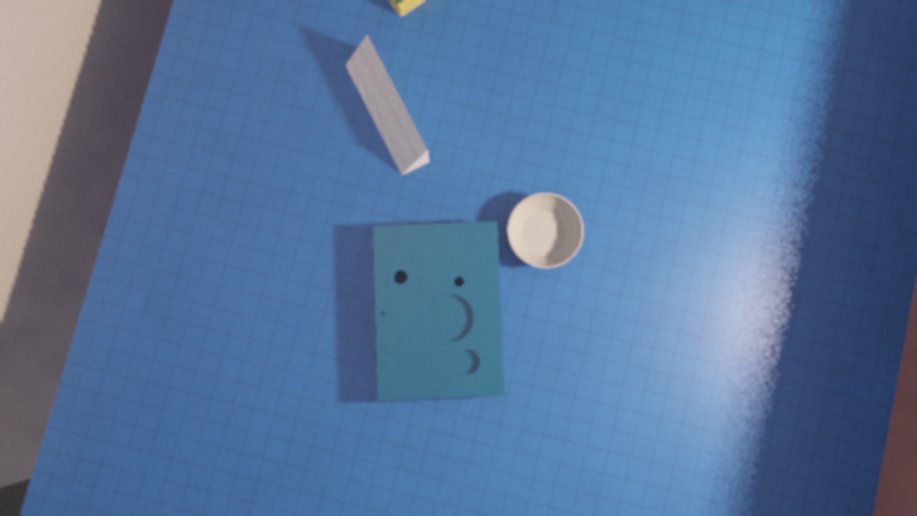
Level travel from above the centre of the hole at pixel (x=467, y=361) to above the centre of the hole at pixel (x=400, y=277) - 0.118 meters
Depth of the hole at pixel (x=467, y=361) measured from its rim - 0.006 meters
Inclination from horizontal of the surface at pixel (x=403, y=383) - 0°
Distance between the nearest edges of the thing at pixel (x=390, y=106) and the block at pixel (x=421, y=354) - 0.063 meters
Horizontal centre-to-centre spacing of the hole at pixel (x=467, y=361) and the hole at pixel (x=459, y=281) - 0.088 meters
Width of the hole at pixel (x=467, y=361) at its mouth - 0.027 meters
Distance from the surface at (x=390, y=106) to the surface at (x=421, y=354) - 0.279 meters
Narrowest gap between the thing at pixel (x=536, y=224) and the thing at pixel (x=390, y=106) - 0.114 meters
